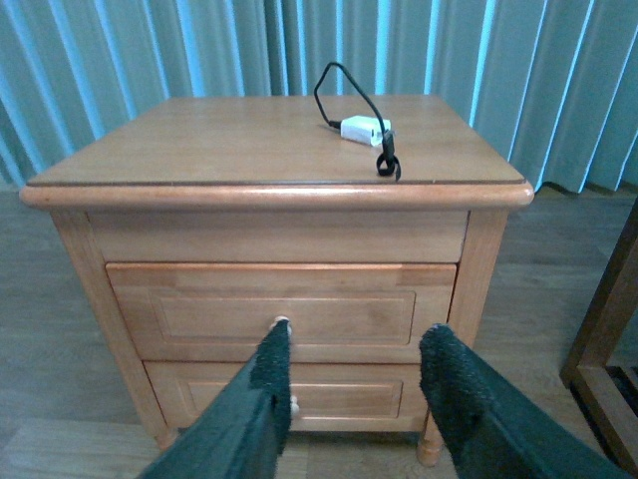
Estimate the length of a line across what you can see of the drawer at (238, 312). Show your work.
Real size ~ 36.7 cm
Edge pixels: (121, 312), (446, 313)
Size in pixels = sqrt((446 - 121)**2 + (313 - 312)**2) = 325 px
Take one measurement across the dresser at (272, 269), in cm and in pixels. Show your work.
Real size ~ 44.1 cm
Edge pixels: (70, 257), (489, 283)
Size in pixels = sqrt((489 - 70)**2 + (283 - 257)**2) = 420 px
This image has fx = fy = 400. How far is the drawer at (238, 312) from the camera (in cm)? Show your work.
Distance = focal length * real size / size in pixels = 400 * 36.7 / 325 = 45.2 cm
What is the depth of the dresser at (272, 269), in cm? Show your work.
Distance = focal length * real size / size in pixels = 400 * 44.1 / 420 = 42.0 cm
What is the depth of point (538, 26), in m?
1.146
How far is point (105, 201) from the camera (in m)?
0.368
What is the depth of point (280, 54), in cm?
121.6
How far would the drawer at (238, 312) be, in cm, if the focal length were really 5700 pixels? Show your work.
Distance = focal length * real size / size in pixels = 5700 * 36.7 / 325 = 643.7 cm
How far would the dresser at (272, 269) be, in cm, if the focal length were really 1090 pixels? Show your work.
Distance = focal length * real size / size in pixels = 1090 * 44.1 / 420 = 114.5 cm
